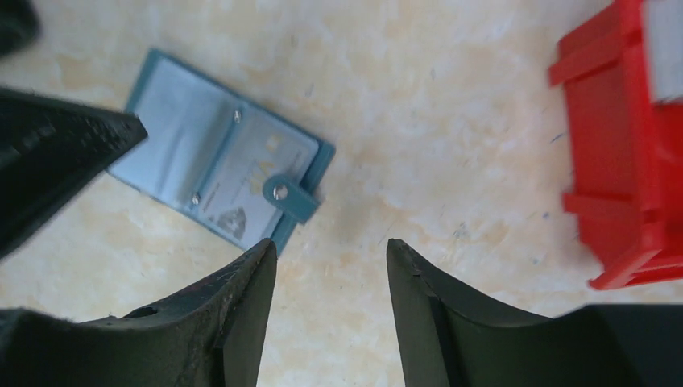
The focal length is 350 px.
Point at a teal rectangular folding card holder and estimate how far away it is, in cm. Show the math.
Location: (226, 163)
Edge pixels: (126, 108), (314, 211)
Size in the image = sqrt((314 - 126)^2 + (211 - 108)^2) = 214 px
Actual size: about 16.5 cm
Distance = focal length * actual size / size in the image = 350 * 16.5 / 214 = 27.0 cm
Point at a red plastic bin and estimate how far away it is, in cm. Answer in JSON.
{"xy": [624, 201], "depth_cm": 18.6}
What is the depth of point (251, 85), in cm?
26.3
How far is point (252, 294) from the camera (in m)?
0.110
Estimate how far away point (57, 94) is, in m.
0.276
